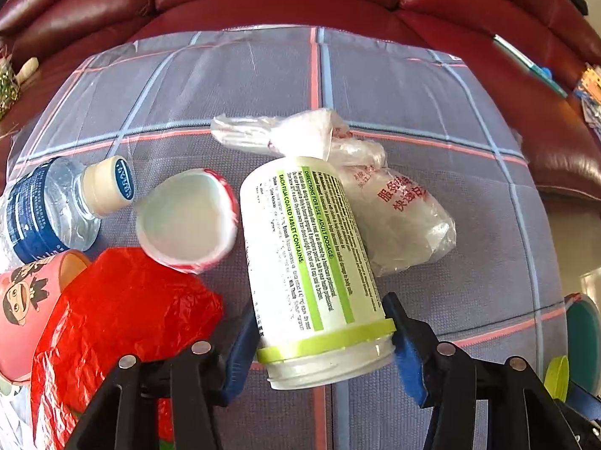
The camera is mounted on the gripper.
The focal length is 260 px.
**Which of the white cup or the white tablet bottle near 306,255 could be slid right, as the camera sees it, without getting any closer to the other?
a: the white tablet bottle
b: the white cup**
a: the white tablet bottle

**If the image were rotated 180 degrees, which side would the white cup be on, right or left?
a: right
b: left**
a: right

